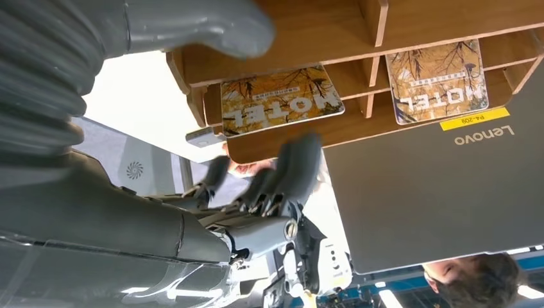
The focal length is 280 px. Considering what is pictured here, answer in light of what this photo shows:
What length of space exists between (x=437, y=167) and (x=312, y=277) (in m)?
1.529

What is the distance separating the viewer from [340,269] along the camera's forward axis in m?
1.624

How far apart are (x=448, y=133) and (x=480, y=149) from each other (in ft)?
0.102

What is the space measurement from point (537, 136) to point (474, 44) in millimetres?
194

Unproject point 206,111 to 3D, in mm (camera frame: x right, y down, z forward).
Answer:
(-33, -23, 139)

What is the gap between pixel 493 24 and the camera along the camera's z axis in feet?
0.399

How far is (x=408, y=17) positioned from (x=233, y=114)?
0.297 feet

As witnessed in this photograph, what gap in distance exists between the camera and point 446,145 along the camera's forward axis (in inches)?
10.67

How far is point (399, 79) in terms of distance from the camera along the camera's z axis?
13.5 cm

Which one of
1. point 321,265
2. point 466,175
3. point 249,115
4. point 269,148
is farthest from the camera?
point 321,265

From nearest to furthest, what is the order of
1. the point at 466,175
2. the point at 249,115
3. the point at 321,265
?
1. the point at 249,115
2. the point at 466,175
3. the point at 321,265

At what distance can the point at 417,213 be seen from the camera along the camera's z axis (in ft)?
0.830

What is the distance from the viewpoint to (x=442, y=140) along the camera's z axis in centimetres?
27.4

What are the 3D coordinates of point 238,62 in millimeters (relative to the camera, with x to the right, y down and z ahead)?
(-14, -41, 118)

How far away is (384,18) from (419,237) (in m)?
0.205

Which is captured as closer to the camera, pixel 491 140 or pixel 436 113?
pixel 436 113

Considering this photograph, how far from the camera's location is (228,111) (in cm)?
11.1

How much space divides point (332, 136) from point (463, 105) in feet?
0.214

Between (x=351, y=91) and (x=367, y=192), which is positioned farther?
(x=367, y=192)

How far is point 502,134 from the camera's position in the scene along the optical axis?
0.262m

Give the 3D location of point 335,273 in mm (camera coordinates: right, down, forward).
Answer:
(377, 682, 1619)

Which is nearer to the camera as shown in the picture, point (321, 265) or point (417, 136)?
point (417, 136)

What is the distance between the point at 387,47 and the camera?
12.0cm
